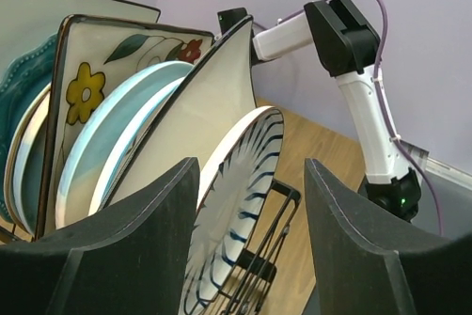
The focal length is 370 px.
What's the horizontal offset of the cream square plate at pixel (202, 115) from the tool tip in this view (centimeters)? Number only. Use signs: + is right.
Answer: -4.2
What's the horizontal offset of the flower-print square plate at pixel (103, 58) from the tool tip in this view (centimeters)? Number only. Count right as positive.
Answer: -11.9
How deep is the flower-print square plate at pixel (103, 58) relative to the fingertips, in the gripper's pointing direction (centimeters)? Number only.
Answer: 13.6
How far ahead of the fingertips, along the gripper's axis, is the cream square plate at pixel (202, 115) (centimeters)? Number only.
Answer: 10.1
